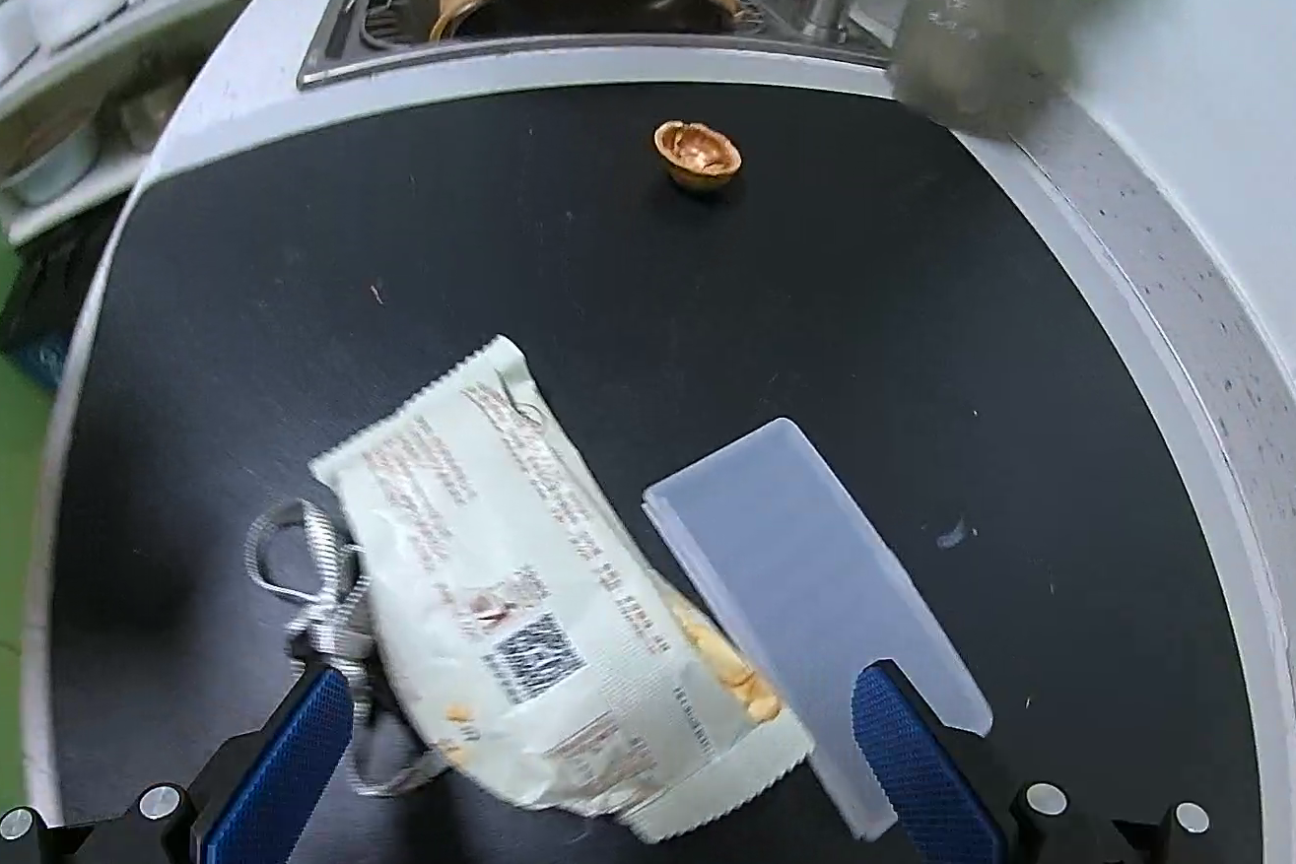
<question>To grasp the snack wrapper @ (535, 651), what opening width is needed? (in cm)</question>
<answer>roughly 6.1 cm</answer>
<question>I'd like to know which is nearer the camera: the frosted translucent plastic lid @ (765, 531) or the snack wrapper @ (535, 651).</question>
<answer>Pretty sure it's the snack wrapper.</answer>
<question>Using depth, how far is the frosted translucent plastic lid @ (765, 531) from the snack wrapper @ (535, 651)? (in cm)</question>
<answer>Close to 6.9 cm.</answer>
